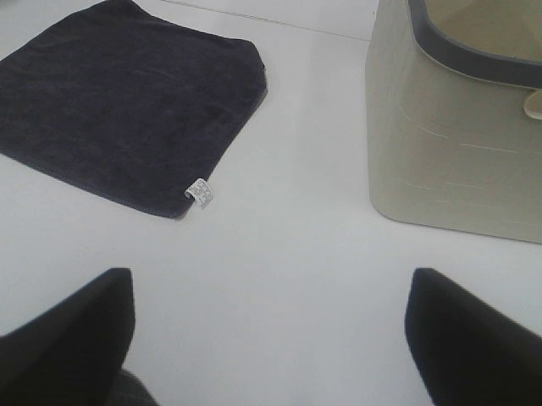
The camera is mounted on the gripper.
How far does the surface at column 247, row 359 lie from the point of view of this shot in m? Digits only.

0.344

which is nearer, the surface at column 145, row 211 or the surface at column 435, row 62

surface at column 435, row 62

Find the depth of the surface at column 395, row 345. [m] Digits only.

0.366

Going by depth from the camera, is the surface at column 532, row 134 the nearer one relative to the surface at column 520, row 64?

No

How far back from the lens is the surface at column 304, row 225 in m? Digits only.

0.435

